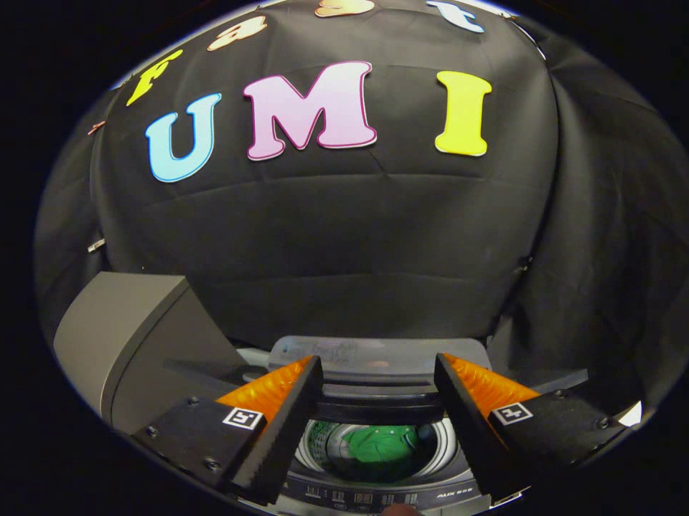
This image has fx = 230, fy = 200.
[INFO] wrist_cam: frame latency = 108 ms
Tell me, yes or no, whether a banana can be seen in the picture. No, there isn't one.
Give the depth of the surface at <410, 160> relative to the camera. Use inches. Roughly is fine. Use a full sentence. The camera depth at the surface at <410, 160> is 19 inches.
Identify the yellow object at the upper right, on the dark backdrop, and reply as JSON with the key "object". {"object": "letter I"}
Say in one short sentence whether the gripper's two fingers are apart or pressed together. The gripper's two fingers are apart.
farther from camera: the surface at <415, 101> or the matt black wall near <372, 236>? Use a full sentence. Between the matt black wall near <372, 236> and the surface at <415, 101>, the one that lies farther from the camera is the matt black wall near <372, 236>.
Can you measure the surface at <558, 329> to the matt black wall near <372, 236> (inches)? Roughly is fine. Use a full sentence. The actual distance between the surface at <558, 329> and the matt black wall near <372, 236> is close to 28 inches.
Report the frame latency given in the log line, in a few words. 108 ms
